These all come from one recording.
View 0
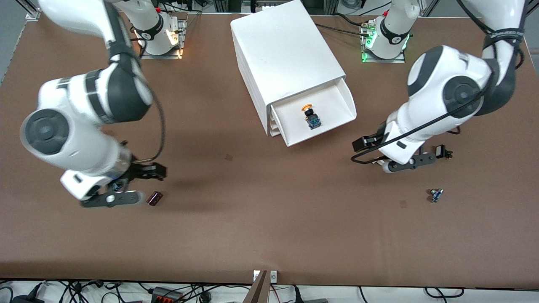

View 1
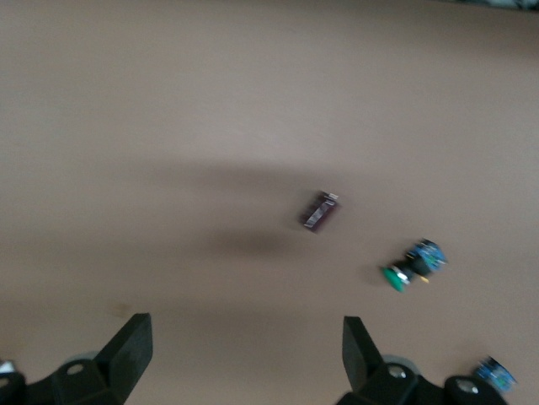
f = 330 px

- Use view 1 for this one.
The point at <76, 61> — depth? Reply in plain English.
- The distance between the lens and the point at <76, 61> is 41.2 cm.
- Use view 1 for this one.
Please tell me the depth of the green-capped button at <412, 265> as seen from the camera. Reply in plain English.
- The picture puts the green-capped button at <412, 265> at a depth of 44.0 cm.
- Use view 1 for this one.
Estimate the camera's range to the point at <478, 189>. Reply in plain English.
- From where the picture was taken, the point at <478, 189> is about 45.0 cm away.
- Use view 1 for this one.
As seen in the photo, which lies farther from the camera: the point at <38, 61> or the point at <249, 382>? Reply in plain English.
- Of the point at <38, 61> and the point at <249, 382>, the more distant from the viewpoint is the point at <249, 382>.
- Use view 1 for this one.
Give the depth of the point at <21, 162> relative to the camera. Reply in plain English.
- The scene depth at the point at <21, 162> is 43.1 cm.
